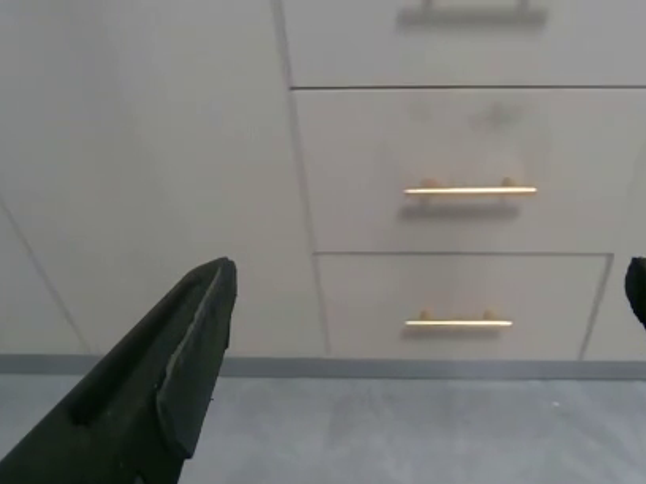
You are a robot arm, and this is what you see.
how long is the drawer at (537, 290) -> about 41.3 centimeters
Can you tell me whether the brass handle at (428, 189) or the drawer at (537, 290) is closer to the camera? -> the brass handle
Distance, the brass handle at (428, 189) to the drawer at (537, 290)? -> about 24.5 centimeters
